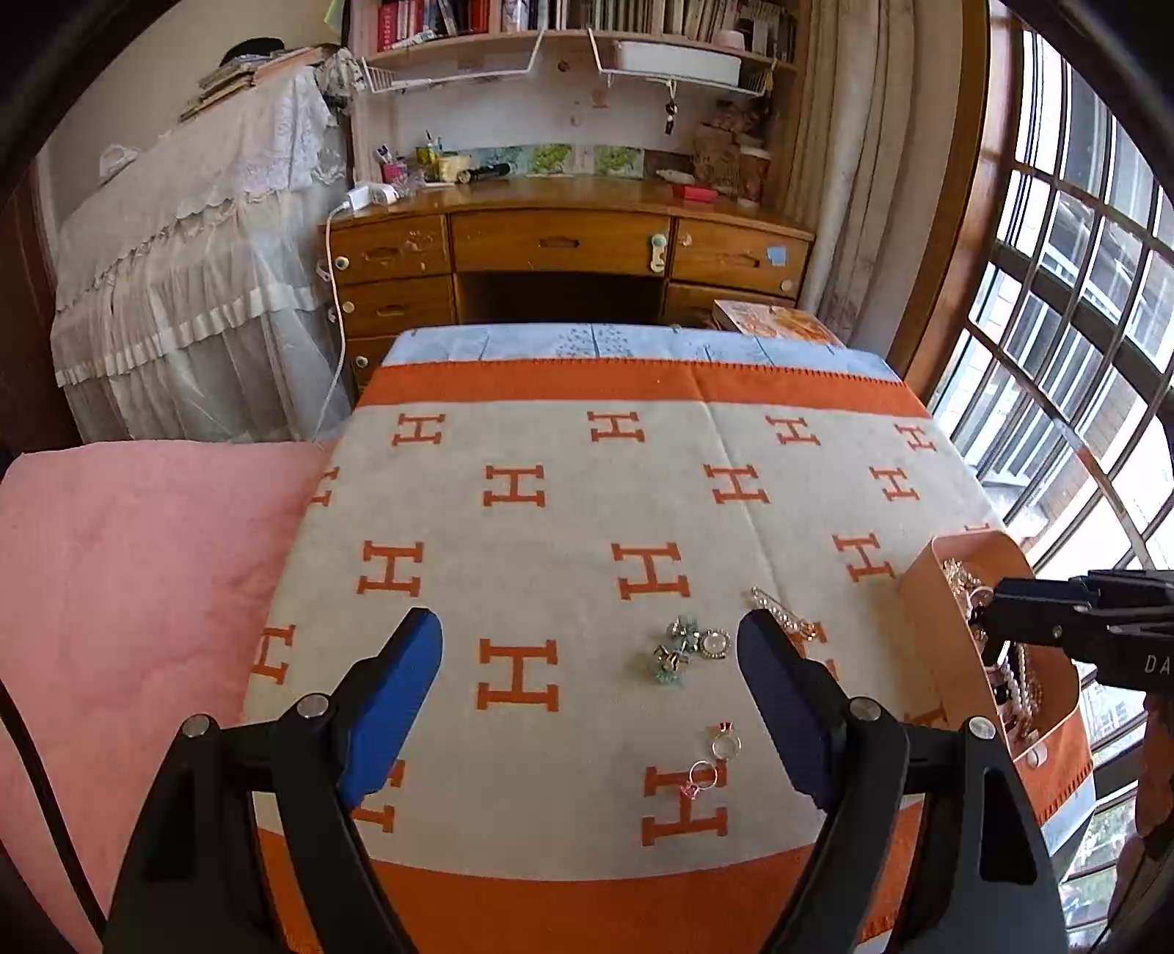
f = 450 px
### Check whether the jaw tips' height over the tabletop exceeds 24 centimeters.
Nope.

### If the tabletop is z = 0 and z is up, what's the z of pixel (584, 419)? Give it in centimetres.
It's 0.0 centimeters up.

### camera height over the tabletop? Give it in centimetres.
The camera is at 24.6 centimeters.

